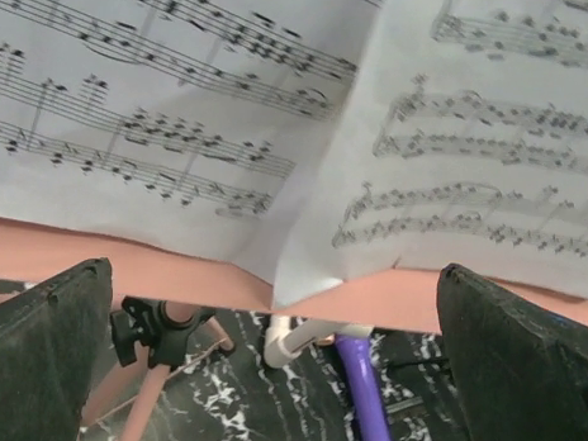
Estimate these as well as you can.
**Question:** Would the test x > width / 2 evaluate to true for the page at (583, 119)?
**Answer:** yes

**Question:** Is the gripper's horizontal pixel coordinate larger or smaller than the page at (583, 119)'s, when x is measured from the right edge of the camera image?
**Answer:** larger

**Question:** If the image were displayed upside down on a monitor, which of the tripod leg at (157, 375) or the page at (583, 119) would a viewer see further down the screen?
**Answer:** the page

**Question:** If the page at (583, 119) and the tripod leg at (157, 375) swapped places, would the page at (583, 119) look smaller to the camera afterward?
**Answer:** yes

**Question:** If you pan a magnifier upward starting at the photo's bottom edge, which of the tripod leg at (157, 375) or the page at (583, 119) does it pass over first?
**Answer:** the tripod leg

